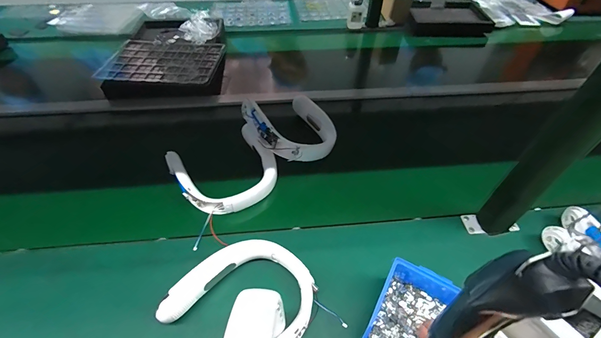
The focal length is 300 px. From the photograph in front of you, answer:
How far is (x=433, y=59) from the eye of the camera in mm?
1707

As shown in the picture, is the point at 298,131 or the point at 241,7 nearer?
the point at 298,131

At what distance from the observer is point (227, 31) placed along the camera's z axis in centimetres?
121.3

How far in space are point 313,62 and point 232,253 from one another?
1585 mm

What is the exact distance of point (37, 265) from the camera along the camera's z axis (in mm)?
540

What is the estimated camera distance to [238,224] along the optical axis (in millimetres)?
634

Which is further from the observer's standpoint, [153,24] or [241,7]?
[241,7]

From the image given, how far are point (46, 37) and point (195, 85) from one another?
72.7 cm

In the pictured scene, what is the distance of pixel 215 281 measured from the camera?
1.548ft

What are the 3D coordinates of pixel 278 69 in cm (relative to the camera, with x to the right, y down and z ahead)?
(-13.7, -63.3, 189.3)

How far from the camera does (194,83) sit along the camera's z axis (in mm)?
863

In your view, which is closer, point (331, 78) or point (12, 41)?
point (12, 41)

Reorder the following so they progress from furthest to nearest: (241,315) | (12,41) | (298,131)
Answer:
(12,41) → (298,131) → (241,315)

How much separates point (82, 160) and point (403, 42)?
71.93 inches

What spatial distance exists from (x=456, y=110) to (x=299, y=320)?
3.706ft

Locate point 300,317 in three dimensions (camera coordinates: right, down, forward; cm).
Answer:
(0.0, 21.0, 42.4)

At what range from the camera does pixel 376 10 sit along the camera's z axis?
3.890ft

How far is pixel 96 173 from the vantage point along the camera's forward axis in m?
1.826

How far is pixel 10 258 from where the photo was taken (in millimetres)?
547

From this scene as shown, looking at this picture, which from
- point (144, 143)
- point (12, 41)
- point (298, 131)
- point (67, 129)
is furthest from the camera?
point (144, 143)

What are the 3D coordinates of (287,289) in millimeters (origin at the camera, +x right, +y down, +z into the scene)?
(-21, 194, 479)

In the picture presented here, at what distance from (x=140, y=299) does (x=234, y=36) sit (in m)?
1.069

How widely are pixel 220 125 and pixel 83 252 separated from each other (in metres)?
1.303
